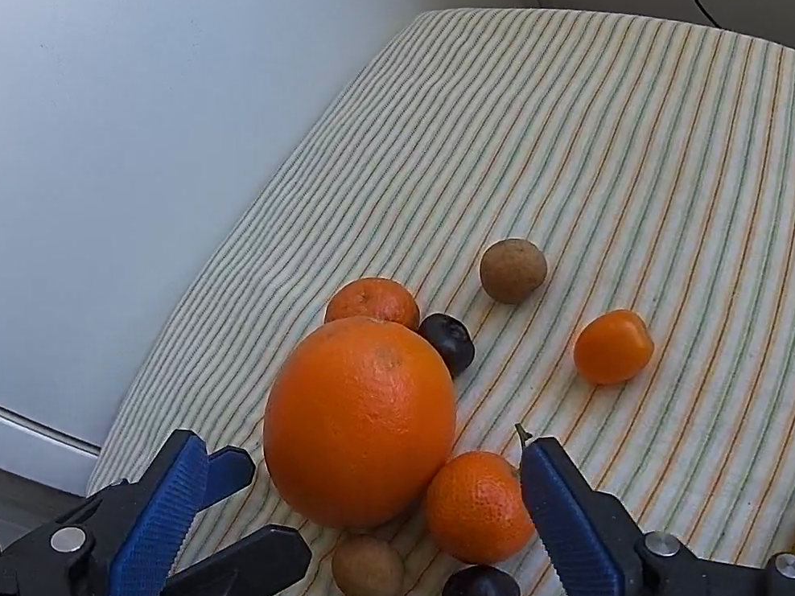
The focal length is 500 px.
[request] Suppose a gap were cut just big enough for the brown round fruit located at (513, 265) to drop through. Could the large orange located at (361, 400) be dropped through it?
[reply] No
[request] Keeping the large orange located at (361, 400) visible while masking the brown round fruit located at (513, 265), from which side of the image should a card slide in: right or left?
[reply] Right
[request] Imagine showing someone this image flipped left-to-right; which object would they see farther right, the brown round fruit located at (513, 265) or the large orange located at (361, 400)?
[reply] The large orange
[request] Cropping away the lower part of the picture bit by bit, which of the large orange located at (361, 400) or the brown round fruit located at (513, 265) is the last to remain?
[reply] The brown round fruit
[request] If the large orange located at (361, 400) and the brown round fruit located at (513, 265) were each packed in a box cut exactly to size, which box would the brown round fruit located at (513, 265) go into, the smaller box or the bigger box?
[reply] The smaller box
